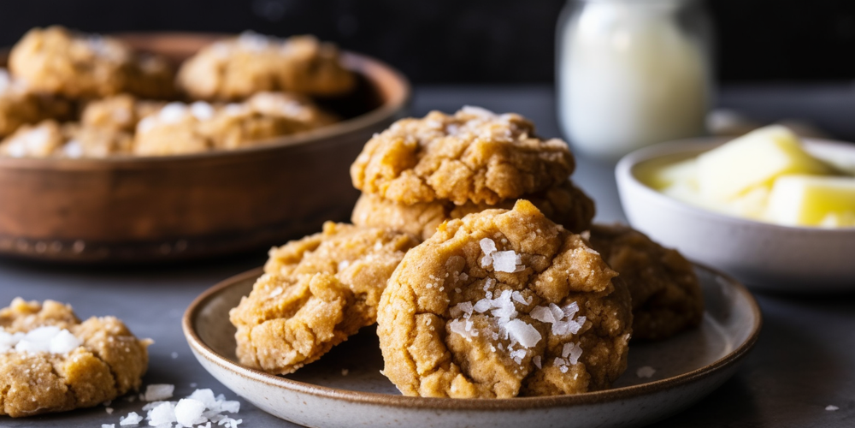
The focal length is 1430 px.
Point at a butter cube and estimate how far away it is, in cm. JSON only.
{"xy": [754, 163], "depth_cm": 54.7}
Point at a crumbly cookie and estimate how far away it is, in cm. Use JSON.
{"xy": [504, 312], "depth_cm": 40.0}
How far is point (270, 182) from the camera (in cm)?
57.5
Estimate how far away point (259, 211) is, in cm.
57.7
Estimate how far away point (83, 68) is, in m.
0.665
